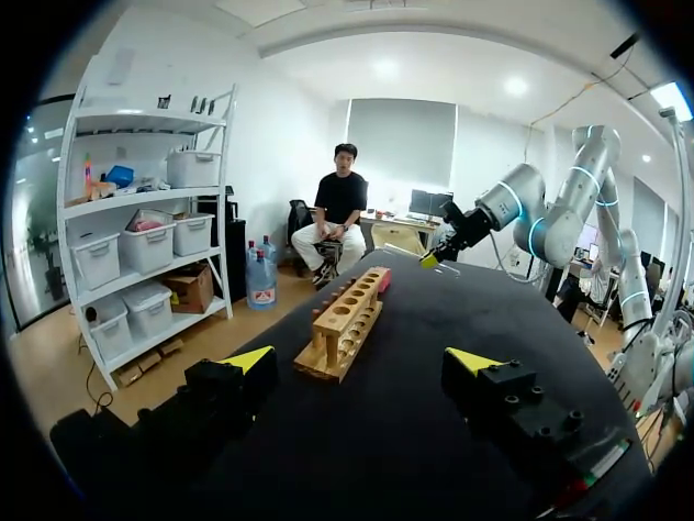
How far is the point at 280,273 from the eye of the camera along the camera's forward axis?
269.0 centimetres

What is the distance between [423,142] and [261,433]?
9.841 feet

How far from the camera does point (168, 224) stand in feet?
3.200

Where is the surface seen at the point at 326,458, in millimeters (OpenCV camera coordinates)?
(-22, 186, 158)

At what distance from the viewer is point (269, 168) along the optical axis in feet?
7.588

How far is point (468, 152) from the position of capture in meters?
2.279

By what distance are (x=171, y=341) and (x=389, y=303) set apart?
1481 mm

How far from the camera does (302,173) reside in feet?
9.272

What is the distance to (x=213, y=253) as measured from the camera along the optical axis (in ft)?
4.654

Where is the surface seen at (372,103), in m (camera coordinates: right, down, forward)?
(0.319, -2.117, 2.596)

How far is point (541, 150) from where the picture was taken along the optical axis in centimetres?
184.1

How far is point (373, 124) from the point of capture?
268.6cm

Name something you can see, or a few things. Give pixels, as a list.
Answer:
- rack [350, 323]

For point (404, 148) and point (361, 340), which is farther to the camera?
point (404, 148)

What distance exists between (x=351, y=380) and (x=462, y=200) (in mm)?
2750

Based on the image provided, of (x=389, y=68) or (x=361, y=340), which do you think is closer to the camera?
(x=361, y=340)

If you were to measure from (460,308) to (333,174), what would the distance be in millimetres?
1839

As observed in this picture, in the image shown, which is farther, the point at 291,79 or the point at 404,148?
the point at 404,148
